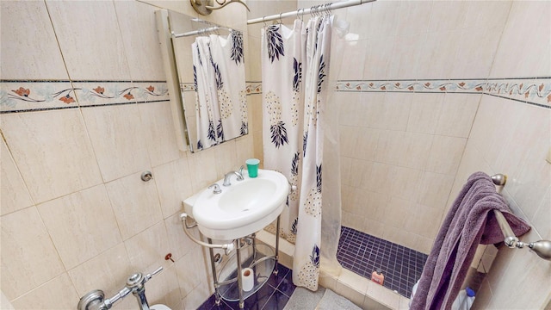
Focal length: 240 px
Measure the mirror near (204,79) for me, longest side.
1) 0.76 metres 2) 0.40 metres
1) 0.76 metres
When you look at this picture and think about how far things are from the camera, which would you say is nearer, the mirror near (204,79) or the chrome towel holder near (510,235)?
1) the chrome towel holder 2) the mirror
1) the chrome towel holder
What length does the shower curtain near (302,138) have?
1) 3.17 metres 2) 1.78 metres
2) 1.78 metres
